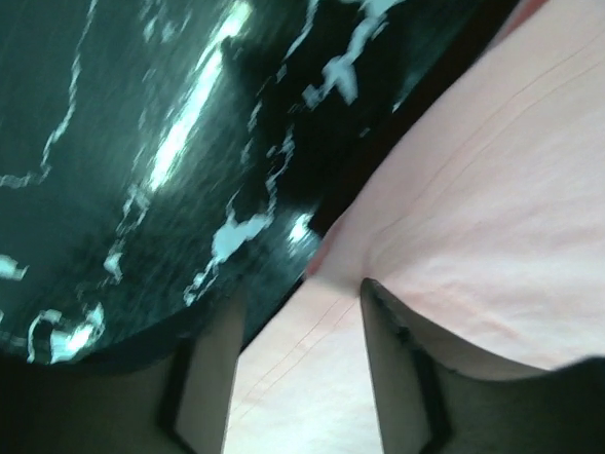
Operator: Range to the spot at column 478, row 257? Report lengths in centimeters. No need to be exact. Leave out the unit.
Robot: 15
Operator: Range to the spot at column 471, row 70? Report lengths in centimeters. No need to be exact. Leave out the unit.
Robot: 12
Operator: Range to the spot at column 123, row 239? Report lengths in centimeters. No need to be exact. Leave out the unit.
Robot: 16
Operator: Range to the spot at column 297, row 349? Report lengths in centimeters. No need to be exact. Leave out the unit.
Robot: 18
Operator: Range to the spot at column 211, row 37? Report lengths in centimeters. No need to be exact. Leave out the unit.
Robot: 12
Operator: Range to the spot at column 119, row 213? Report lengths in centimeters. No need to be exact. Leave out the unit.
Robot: 15
